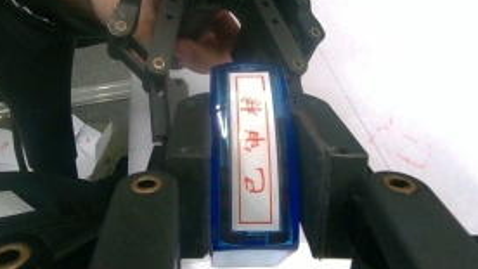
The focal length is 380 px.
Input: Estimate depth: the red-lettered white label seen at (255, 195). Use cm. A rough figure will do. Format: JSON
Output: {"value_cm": 9}
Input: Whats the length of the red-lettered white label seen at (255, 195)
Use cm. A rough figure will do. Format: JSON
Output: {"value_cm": 4}
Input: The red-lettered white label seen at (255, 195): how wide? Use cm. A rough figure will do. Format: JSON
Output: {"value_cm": 1}
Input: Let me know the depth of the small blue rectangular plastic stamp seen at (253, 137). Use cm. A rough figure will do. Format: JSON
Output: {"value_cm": 9}
